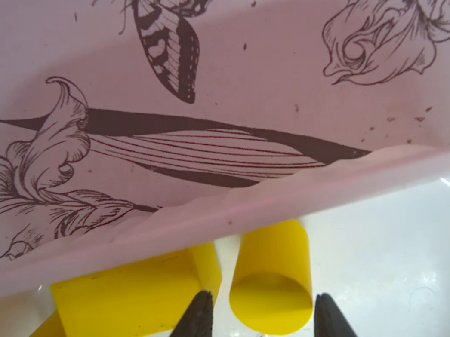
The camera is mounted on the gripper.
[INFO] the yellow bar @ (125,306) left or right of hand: Left.
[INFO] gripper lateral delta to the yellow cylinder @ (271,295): 0.2cm to the right.
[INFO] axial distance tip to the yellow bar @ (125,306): 1.0cm.
